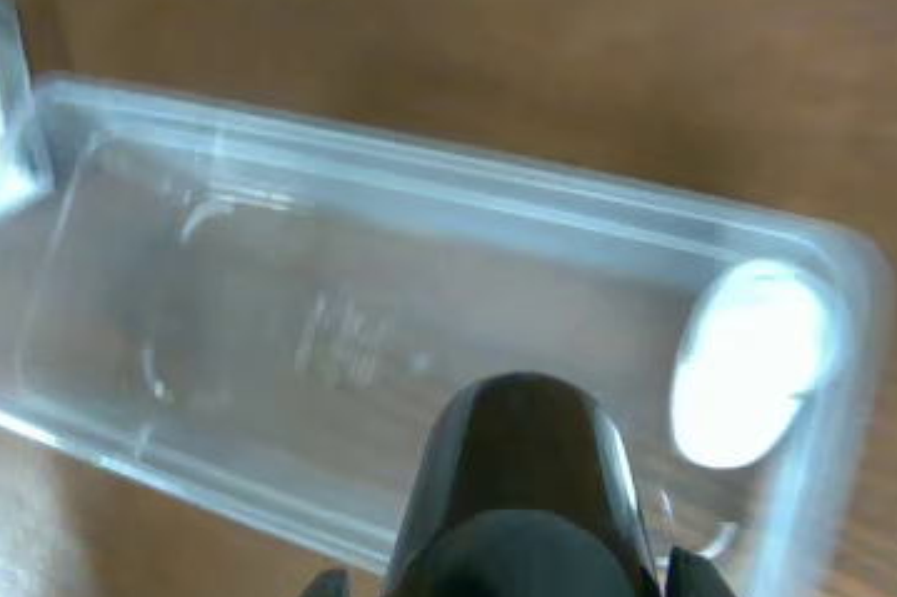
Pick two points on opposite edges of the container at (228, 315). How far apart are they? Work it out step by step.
True size: about 19.2 cm
Edge pixels: (362, 565), (451, 145)
Size in pixels = sqrt((451 - 362)^2 + (565 - 145)^2) = 429 px
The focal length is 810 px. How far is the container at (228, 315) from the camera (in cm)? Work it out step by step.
Distance = focal length * true size / size in pixels = 810 * 19.2 / 429 = 36.3 cm
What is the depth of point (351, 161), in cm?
38.6
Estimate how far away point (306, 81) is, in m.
0.40
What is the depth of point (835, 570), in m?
0.30
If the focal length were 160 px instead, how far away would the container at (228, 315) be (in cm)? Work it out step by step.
Distance = focal length * true size / size in pixels = 160 * 19.2 / 429 = 7.2 cm
